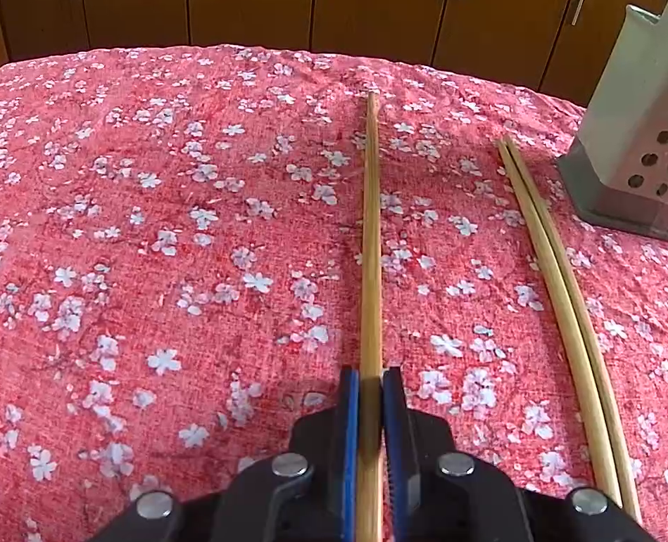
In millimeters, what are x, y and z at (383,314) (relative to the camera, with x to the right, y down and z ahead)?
(17, 15, 148)

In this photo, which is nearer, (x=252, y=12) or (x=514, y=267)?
(x=514, y=267)

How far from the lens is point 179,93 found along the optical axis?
234 mm

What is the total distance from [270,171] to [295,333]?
8.6 cm

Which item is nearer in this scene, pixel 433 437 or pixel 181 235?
pixel 433 437

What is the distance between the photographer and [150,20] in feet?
3.58

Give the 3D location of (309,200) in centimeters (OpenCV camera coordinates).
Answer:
(-1.1, -3.0, 18.2)

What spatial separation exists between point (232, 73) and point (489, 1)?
3.725 feet

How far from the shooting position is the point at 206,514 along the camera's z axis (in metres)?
0.07

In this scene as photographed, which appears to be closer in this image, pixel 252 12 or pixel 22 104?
pixel 22 104

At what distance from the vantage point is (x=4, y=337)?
0.13 metres

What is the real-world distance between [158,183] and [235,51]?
149mm

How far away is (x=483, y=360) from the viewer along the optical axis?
139 mm

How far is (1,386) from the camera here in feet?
0.37

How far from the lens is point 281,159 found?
0.20 meters

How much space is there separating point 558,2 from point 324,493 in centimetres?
141.2

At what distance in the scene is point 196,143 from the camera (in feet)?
0.67

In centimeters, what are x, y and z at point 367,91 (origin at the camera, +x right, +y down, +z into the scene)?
(1.9, -11.0, 24.9)

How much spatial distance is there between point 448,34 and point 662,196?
1.18 m

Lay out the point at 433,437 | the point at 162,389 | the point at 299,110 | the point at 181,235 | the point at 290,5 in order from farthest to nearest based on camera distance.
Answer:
1. the point at 290,5
2. the point at 299,110
3. the point at 181,235
4. the point at 162,389
5. the point at 433,437

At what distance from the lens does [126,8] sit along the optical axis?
3.443ft

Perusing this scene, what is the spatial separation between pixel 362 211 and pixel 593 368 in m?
0.11

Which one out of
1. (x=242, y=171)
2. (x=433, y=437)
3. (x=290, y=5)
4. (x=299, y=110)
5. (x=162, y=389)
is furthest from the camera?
(x=290, y=5)
